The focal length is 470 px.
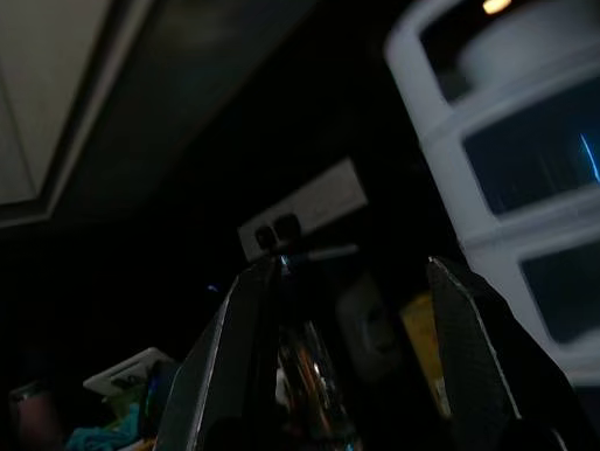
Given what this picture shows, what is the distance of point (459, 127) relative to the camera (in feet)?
1.264

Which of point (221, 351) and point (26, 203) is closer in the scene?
point (221, 351)

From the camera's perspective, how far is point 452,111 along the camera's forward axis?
392mm

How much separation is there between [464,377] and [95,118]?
0.769 meters

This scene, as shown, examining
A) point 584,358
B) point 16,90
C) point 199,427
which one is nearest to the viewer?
point 199,427

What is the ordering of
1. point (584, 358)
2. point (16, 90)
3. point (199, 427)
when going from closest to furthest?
point (199, 427)
point (584, 358)
point (16, 90)

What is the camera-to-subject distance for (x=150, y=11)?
53.0 cm

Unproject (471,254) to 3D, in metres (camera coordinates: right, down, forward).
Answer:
(0.152, 0.024, 0.419)

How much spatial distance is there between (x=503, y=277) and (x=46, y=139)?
2.946 ft

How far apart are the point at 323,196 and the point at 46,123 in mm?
560

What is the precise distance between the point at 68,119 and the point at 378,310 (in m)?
0.607

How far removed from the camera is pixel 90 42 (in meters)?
0.623

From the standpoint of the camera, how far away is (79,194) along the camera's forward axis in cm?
105.1

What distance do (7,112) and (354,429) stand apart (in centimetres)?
101.2

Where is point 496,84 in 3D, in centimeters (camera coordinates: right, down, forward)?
(15.7, -11.3, 36.7)

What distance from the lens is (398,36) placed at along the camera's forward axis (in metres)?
0.430

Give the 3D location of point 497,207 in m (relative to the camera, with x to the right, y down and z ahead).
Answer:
(0.160, -0.016, 0.378)

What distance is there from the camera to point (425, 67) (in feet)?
1.352

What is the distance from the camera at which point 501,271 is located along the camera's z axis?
389mm

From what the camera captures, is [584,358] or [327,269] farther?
[327,269]

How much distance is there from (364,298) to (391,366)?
87 mm

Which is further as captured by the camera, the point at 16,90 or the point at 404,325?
the point at 16,90

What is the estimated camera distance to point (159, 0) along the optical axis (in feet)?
1.702
